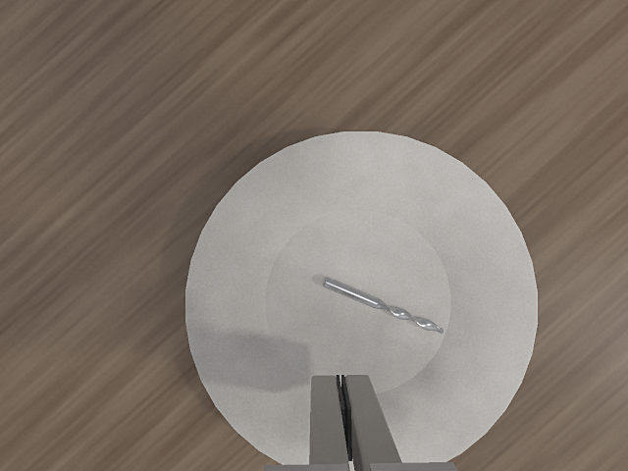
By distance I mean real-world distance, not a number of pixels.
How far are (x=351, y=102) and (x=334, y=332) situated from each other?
0.11 m

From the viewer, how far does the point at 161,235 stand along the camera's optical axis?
0.591ft

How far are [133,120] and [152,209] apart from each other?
0.05 metres

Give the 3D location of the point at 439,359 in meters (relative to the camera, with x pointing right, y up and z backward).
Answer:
(0.060, -0.060, -0.172)

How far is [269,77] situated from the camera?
0.590 feet

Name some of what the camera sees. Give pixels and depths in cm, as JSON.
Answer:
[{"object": "plate", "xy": [385, 249], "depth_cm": 17.4}]

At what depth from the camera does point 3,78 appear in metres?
0.18

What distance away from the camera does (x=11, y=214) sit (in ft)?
0.59

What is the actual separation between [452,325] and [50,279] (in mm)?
201

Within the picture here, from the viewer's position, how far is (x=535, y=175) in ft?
0.58

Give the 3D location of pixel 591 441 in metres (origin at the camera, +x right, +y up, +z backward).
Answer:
(0.137, -0.101, -0.176)

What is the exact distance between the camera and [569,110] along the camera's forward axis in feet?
0.58

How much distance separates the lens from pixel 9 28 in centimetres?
18.2

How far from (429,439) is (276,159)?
14.6 cm

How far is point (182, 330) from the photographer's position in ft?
0.59
